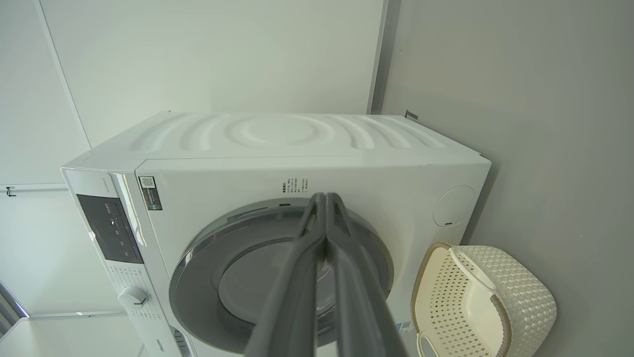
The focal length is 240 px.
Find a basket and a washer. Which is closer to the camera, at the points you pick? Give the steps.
Basket: pixel (483, 304), depth ≈ 54.5 cm
Washer: pixel (192, 189), depth ≈ 42.9 cm
Compare the depths: 42.9 < 54.5
Closer: washer
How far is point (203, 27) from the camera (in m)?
0.796
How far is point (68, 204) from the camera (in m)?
1.010
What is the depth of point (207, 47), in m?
0.828
